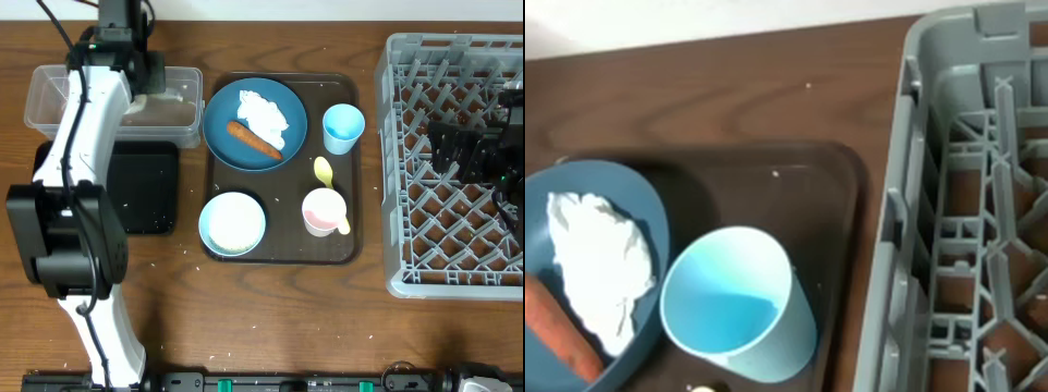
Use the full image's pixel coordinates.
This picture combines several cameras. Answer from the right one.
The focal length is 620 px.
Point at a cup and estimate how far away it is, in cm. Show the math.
Pixel: (740, 307)
Endpoints: (672, 268), (816, 332)
Size in pixels = sqrt((816 - 672)**2 + (332 - 268)**2) = 158 px
Real size ~ 9.3 cm
Depth = focal length * real size / size in pixels = 620 * 9.3 / 158 = 36.5 cm
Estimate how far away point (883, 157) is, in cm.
45.6
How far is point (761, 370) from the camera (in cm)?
35.6
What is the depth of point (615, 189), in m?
0.47
